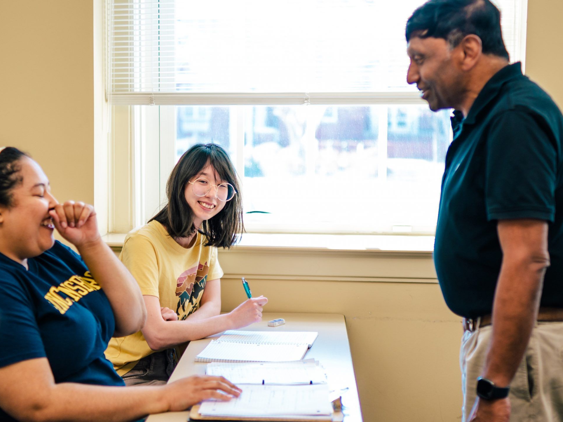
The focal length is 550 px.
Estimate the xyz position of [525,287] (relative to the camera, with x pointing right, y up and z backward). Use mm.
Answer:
(486, -152, -1127)

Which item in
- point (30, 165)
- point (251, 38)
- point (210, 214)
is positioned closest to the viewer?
point (30, 165)

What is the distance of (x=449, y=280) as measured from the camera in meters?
1.32

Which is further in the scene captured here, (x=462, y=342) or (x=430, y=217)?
(x=430, y=217)

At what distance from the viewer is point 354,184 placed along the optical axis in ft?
8.79

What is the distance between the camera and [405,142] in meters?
2.66

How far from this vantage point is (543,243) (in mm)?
1129

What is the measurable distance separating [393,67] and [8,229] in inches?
69.0

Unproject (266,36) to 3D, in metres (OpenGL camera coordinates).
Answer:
(-0.07, 0.77, -2.42)

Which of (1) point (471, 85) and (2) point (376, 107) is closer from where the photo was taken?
(1) point (471, 85)

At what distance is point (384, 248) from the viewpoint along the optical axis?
2326 millimetres

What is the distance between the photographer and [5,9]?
2.31 m

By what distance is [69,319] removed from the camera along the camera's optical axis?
1237mm

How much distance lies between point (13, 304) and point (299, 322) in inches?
50.6

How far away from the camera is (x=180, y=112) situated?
2.64 m

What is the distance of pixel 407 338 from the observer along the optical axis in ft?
7.84

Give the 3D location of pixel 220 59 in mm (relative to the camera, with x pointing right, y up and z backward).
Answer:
(-272, 678, -2437)

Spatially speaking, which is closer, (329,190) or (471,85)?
(471,85)

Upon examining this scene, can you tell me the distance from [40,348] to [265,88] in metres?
1.63

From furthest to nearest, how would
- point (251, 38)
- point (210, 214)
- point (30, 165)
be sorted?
1. point (251, 38)
2. point (210, 214)
3. point (30, 165)

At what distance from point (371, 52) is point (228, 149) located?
2.61 ft

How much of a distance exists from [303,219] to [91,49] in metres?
1.24

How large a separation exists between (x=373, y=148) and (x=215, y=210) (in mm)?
960
